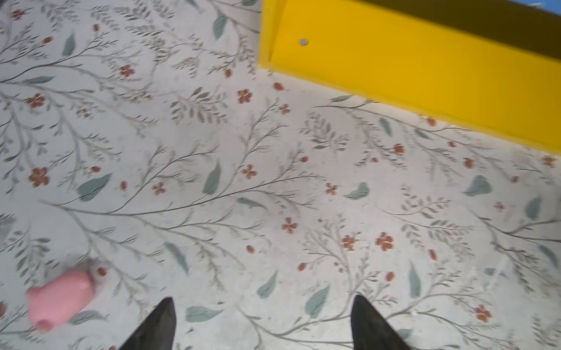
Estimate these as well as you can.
Comparing the surface at [62, 235] and the small pink plastic pig at [62, 298], the smaller distance from the camera belongs to the small pink plastic pig at [62, 298].
The distance between the lens and the surface at [38, 95] is 241 mm.
Relative to the camera, the surface at [277, 236] sits at a depth of 245 mm.
The surface at [98, 119] is at a depth of 245 mm.
The surface at [381, 215] lies at a distance from the small pink plastic pig at [62, 298] of about 279 mm.
The actual distance between the surface at [62, 235] and the surface at [277, 236] is close to 191 mm.
Measured from the camera, the surface at [381, 215] is 264 mm away.
